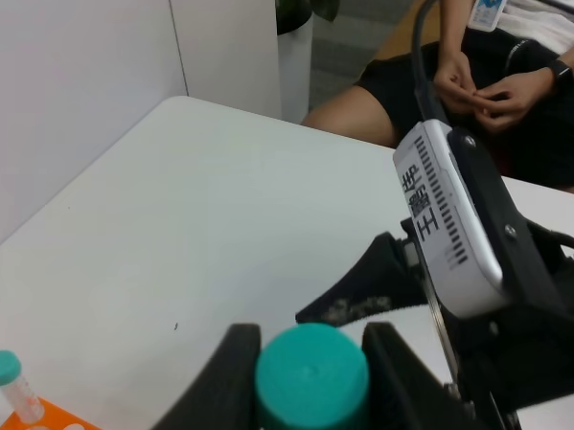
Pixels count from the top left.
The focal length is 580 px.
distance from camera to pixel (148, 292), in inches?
21.6 inches.
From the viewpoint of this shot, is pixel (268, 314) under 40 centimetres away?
No.
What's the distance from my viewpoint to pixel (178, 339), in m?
0.510 metres.
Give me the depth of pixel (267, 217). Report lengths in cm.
62.4 centimetres.
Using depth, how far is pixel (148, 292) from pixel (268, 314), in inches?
4.6 inches.
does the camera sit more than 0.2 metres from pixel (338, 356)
No.
